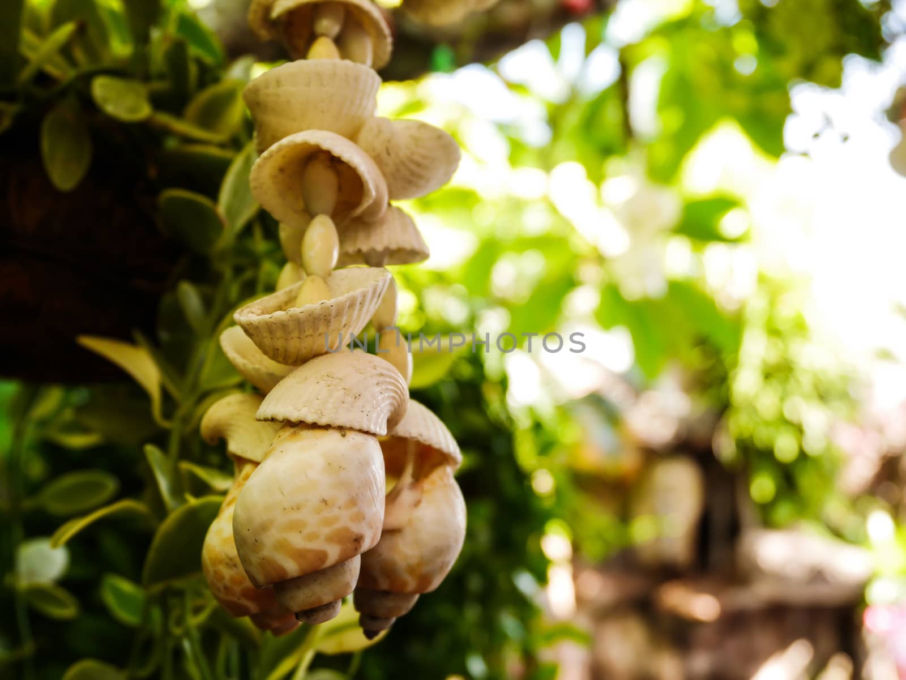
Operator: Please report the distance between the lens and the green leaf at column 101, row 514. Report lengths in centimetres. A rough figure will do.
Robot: Roughly 28 centimetres
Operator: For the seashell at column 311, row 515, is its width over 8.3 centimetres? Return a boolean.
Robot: False
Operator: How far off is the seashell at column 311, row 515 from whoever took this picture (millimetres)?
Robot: Roughly 187 millimetres
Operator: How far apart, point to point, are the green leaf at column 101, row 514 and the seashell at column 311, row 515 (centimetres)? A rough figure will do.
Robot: Roughly 12 centimetres
